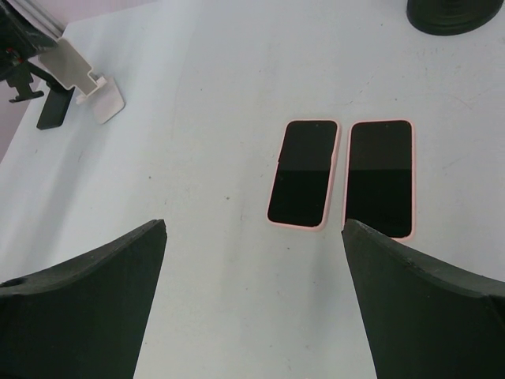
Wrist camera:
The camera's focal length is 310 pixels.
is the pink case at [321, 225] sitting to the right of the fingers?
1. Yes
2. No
1. Yes
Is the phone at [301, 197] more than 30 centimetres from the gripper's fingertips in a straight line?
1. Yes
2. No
2. No
